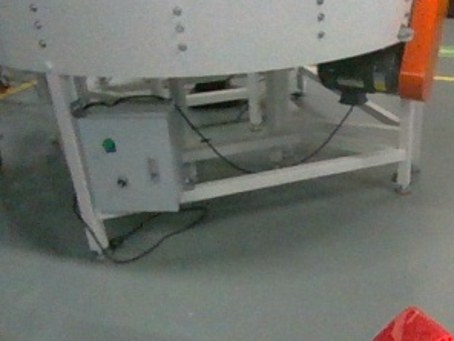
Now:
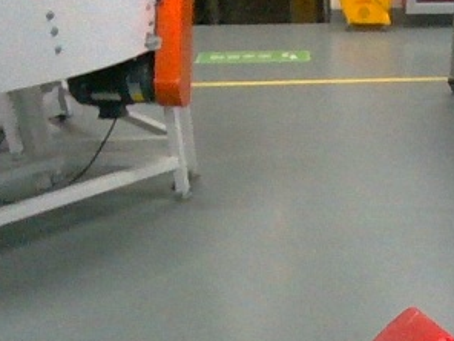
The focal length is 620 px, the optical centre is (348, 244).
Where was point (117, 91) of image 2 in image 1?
[361, 79]
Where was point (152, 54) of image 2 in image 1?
[402, 46]
